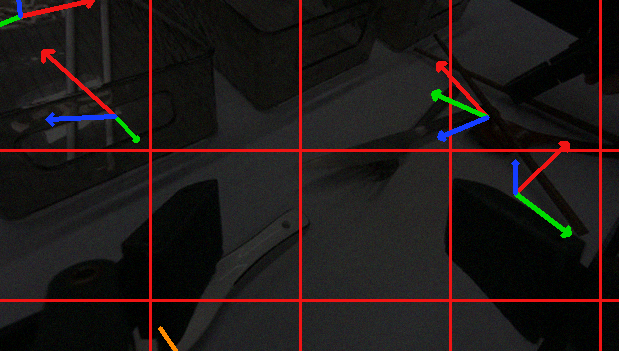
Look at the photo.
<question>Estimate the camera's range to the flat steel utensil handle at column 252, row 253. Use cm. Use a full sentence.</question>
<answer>By my estimate, the flat steel utensil handle at column 252, row 253 is 20 cm from the camera.</answer>
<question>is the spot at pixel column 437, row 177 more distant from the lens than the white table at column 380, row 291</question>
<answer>yep</answer>
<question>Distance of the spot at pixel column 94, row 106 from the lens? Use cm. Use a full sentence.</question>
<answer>The depth at the spot at pixel column 94, row 106 is 17 cm.</answer>
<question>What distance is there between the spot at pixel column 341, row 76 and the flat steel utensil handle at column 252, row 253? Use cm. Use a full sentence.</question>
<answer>The actual distance between the spot at pixel column 341, row 76 and the flat steel utensil handle at column 252, row 253 is close to 21 cm.</answer>
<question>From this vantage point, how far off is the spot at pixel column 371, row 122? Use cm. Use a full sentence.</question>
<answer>From the viewpoint of this photo, the spot at pixel column 371, row 122 is 30 cm away.</answer>
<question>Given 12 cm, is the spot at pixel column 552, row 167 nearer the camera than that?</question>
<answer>nope</answer>
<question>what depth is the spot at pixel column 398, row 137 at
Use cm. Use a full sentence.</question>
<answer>The z-distance from the camera to the spot at pixel column 398, row 137 is 27 cm.</answer>
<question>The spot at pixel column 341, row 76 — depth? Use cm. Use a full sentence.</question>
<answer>The spot at pixel column 341, row 76 has a depth from the camera of 33 cm.</answer>
